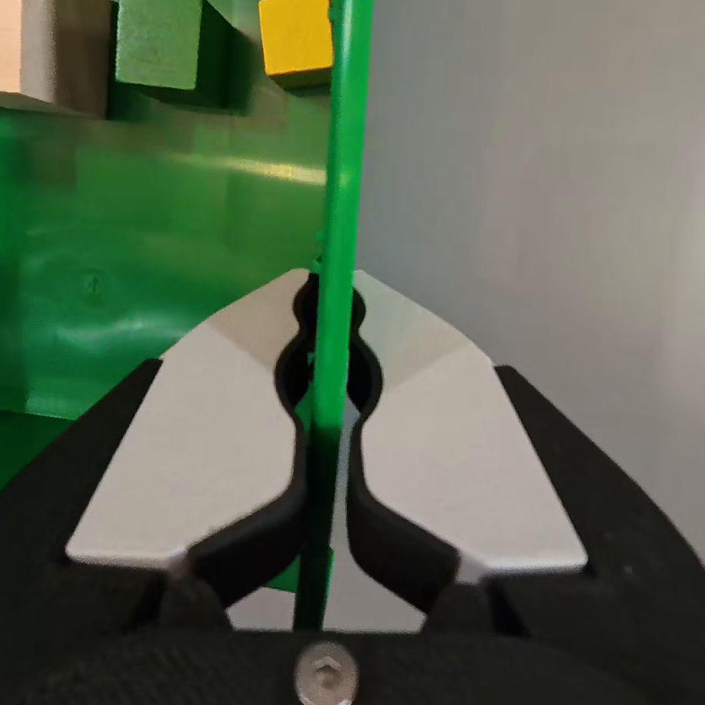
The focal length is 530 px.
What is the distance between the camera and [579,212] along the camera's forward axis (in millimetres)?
174

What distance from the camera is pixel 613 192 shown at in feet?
0.561

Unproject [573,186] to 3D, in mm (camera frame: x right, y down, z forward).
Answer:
(71, -55, 172)

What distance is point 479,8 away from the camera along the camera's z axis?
0.159 meters

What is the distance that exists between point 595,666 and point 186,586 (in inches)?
1.76

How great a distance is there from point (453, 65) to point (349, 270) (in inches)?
4.47

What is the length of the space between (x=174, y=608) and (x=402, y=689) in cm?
2.6

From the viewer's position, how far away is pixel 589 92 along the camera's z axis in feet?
0.535

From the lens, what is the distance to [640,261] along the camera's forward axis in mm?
177

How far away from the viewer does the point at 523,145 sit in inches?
6.67

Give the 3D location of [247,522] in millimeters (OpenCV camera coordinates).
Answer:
(-14, 21, 70)

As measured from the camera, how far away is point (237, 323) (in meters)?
0.106

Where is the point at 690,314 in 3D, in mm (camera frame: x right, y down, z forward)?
(110, -14, 180)

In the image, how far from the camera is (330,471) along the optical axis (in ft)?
0.321

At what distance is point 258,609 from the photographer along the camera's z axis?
0.231 meters

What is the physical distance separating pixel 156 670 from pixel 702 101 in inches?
7.74
